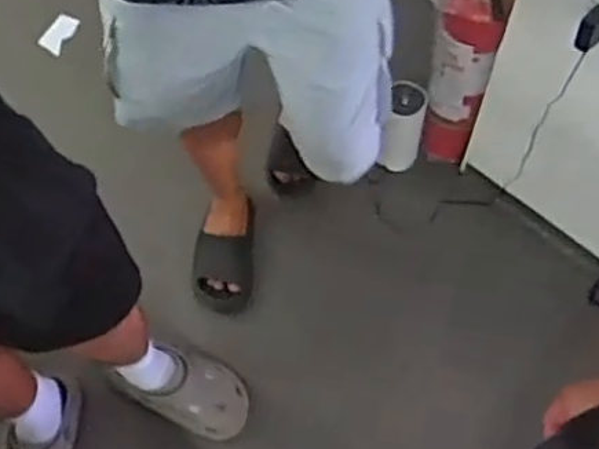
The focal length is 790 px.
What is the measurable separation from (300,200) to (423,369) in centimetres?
43.0

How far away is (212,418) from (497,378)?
23.35 inches

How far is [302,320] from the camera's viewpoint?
161.6cm

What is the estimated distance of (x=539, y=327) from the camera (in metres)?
1.606

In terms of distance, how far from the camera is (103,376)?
143.6 cm

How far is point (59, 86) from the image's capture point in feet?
6.358

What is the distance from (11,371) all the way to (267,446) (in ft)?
1.658

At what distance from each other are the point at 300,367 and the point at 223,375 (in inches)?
7.75

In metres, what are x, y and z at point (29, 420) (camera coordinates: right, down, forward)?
(-0.465, 0.338, 1.329)

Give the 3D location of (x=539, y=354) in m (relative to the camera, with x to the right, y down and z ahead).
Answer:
(0.484, 0.263, 1.601)

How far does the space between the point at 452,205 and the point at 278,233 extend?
36.6 cm

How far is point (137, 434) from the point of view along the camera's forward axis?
4.781 feet

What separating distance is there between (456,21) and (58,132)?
106.2 cm

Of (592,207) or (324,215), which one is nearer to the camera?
(592,207)

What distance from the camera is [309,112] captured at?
3.549ft

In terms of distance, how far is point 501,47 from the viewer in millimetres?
1422

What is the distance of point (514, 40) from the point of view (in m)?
1.394

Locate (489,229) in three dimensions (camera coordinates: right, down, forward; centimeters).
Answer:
(39.2, 1.0, 164.0)

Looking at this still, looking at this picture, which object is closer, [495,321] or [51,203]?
[51,203]

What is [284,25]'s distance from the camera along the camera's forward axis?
1009 mm

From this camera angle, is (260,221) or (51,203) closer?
(51,203)

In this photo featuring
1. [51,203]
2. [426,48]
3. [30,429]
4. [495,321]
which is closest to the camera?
[51,203]

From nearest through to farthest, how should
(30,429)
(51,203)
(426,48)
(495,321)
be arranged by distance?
(51,203)
(30,429)
(426,48)
(495,321)
